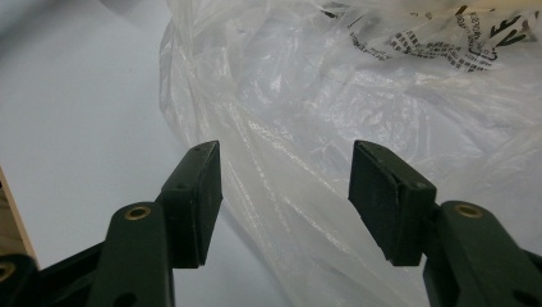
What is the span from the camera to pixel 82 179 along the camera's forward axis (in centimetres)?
21.8

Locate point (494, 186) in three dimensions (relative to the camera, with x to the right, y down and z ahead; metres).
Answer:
(0.111, 0.016, 0.136)

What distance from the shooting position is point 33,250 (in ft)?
0.664

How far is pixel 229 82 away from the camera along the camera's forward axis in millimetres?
218

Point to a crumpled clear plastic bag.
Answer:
[357,109]

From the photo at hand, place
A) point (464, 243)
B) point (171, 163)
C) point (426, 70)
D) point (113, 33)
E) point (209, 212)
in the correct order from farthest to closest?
point (113, 33)
point (171, 163)
point (426, 70)
point (209, 212)
point (464, 243)

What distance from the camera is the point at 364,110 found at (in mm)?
174

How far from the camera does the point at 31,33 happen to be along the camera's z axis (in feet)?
1.147

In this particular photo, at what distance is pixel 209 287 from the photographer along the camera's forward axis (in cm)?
15.5

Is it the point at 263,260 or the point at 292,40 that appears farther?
the point at 292,40

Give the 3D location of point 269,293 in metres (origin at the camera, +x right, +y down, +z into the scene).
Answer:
(-0.001, 0.074, 0.145)

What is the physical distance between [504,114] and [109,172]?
26.2cm

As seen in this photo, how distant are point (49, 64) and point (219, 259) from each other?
306 mm

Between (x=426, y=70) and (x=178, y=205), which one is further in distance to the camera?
(x=426, y=70)

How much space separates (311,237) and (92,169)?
181 millimetres

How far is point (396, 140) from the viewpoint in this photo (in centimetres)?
16.1

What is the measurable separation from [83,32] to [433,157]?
1.220ft

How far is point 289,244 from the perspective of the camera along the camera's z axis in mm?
153
